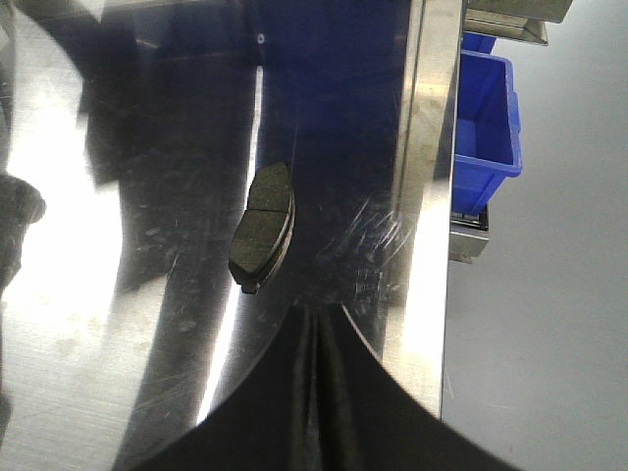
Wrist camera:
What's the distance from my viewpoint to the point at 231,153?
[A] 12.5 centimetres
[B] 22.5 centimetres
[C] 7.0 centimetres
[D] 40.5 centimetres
[D]
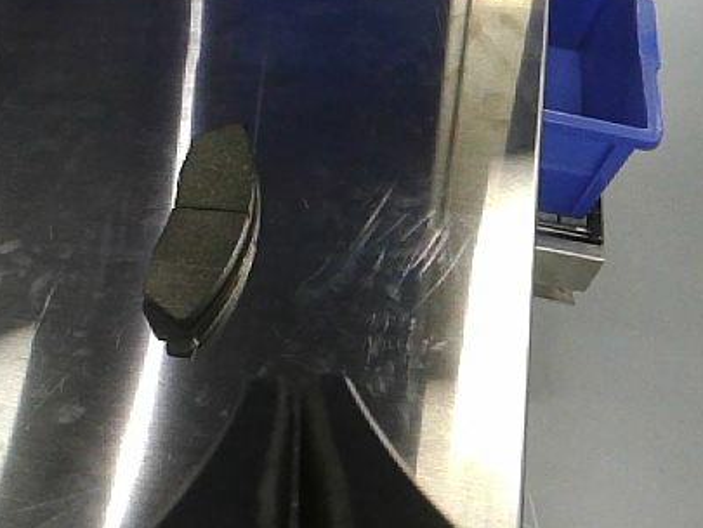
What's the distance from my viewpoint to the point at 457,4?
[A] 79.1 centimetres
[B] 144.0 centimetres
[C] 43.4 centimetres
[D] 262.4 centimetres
[C]
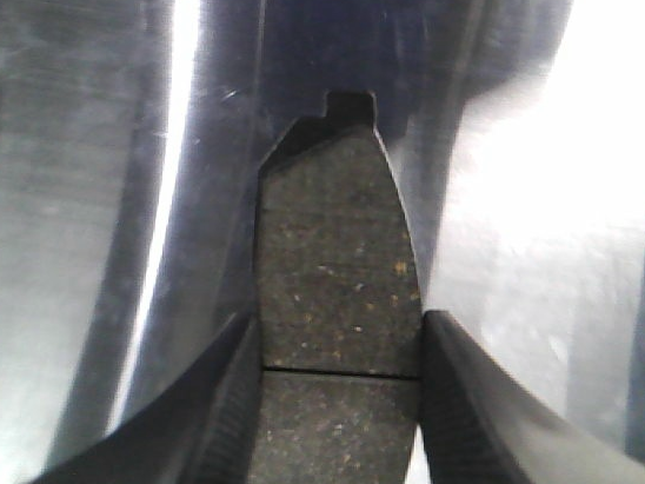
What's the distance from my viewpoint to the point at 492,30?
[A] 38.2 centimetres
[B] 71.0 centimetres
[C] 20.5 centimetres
[C]
